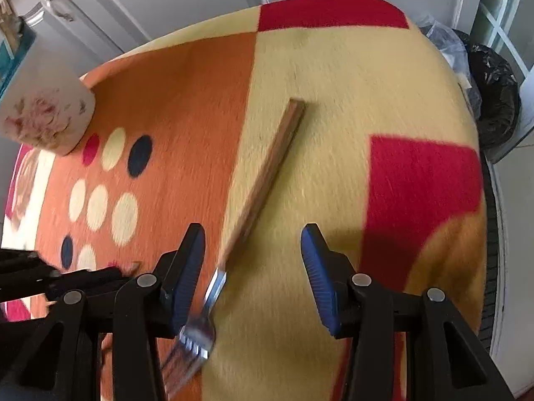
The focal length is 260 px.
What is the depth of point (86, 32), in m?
0.48
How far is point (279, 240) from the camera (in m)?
0.14
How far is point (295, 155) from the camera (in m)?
0.15
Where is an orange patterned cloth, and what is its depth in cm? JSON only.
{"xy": [382, 161], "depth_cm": 13.3}
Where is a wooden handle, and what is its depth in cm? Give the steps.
Pixel: (294, 112)
Edges: (223, 270), (300, 100)
Apparent size = √((300 - 223)² + (270 - 100)²) = 187 px
Real size ≈ 11.6 cm
Depth = focal length × real size / apparent size = 260 × 11.6 / 187 = 16.1 cm
